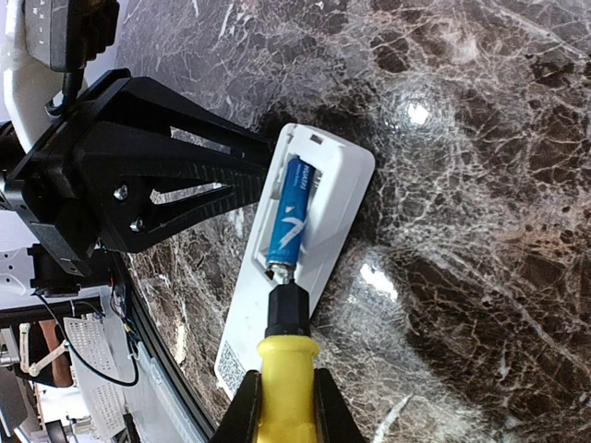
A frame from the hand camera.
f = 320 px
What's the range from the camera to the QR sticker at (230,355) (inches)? 6.1 in.
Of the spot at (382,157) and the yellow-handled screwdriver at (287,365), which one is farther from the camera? The spot at (382,157).
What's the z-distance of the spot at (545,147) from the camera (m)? 0.066 m.
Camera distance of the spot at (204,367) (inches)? 9.4 in.
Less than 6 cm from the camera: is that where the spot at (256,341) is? No.
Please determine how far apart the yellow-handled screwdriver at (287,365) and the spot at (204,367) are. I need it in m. 0.192 m.
